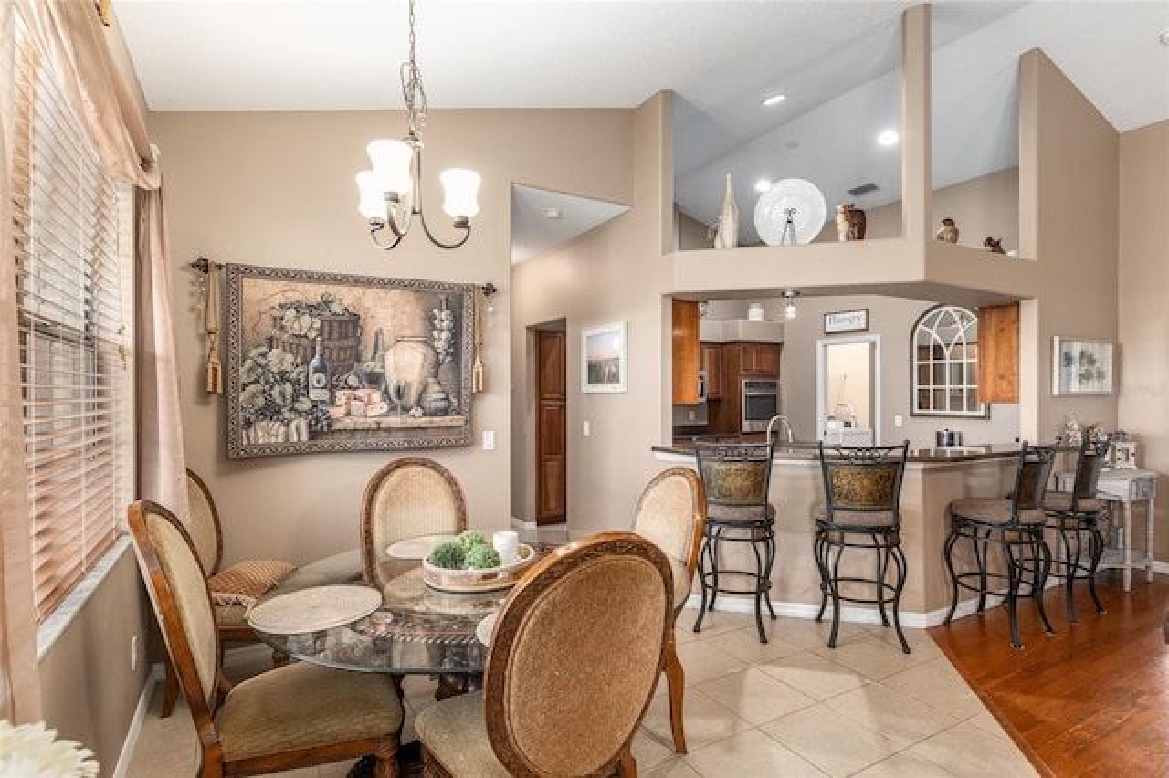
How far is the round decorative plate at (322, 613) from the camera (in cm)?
185.7
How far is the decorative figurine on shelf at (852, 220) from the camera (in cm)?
400.8
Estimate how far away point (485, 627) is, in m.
1.696
